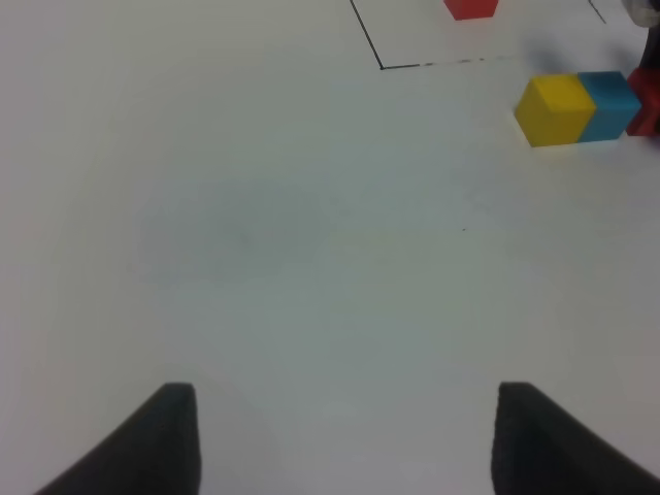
Query: Is it the point at x=508, y=140 or the point at x=402, y=297 that's farther from the camera?
Result: the point at x=508, y=140
Query: Is it the point at x=615, y=293 or the point at x=352, y=398 that's farther from the camera?
Result: the point at x=615, y=293
Query: Camera-to-point at x=255, y=376 range? (Unit: millimetres)
Result: 359 mm
Query: How far into the scene is the point at x=368, y=391, counting from the camera? (Unit: millimetres)
Result: 360 mm
Query: is the point at x=257, y=257 further away than 200 mm from cam
Yes or no?
Result: yes
